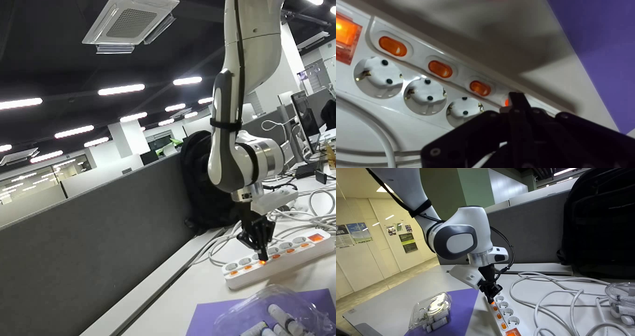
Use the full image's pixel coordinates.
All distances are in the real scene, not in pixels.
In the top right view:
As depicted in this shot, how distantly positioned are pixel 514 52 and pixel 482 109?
7.5 centimetres

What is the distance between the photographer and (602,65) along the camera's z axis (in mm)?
218

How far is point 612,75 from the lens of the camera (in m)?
0.23

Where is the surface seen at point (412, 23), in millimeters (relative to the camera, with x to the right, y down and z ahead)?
(-73, -61, 170)

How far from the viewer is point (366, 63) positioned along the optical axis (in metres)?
0.15

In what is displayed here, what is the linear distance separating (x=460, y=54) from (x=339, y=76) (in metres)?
0.10

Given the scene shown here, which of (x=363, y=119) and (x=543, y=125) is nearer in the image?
(x=543, y=125)

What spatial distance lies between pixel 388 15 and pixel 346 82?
6.8 centimetres

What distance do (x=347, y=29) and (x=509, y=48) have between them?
0.15 metres

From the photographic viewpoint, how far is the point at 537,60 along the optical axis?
0.20 metres

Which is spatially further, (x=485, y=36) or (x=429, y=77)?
(x=485, y=36)

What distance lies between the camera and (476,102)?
190 mm

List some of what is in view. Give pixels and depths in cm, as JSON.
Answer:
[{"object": "large lit switch", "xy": [345, 30], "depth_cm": 13.3}]

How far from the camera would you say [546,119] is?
116 mm

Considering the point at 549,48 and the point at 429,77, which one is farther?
the point at 549,48

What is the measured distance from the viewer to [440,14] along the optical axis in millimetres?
171

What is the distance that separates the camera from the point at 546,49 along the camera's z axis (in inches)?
7.88

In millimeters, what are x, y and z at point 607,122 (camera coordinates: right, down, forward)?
(182, 56, 259)
